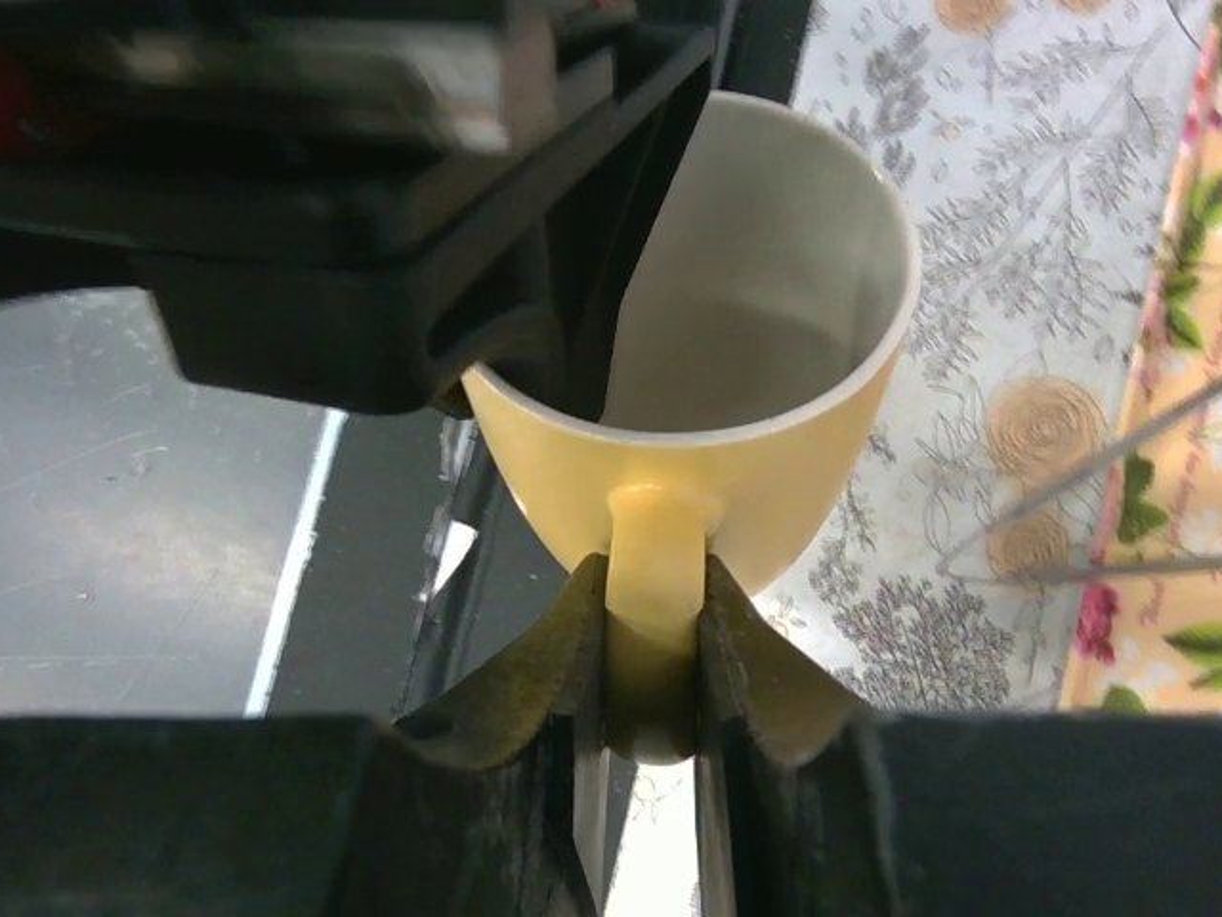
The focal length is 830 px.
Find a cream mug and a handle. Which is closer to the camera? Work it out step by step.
Cream mug: pixel (770, 300), depth ≈ 17.7 cm
Handle: pixel (663, 520), depth ≈ 12.3 cm
Depths: 12.3 < 17.7
Closer to the camera: handle
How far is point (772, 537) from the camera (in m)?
0.146
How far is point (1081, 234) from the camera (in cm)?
29.5
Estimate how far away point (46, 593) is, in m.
0.367
